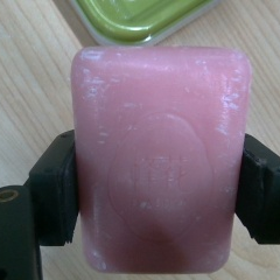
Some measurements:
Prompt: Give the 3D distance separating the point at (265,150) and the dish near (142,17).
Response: It comes to 73 mm.

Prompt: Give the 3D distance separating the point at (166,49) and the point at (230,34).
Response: It comes to 104 mm.

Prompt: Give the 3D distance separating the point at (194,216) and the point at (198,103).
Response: It comes to 34 mm.

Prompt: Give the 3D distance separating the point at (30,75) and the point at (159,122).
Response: It comes to 103 mm.

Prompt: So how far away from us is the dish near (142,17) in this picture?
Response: That's 108 mm.

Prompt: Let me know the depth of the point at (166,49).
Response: About 68 mm.

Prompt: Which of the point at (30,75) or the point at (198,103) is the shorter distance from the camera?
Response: The point at (198,103), it seems.

